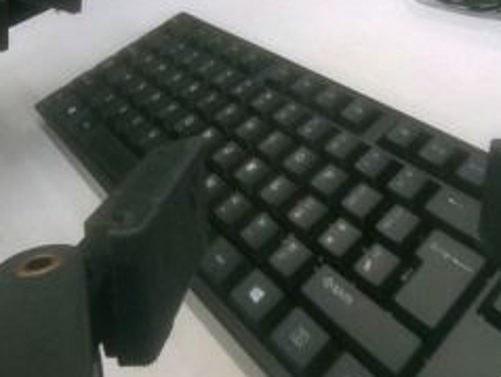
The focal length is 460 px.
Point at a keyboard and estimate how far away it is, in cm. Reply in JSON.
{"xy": [348, 283], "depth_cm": 16.9}
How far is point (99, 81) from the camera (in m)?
0.304
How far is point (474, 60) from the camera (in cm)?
27.8
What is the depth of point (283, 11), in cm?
36.6
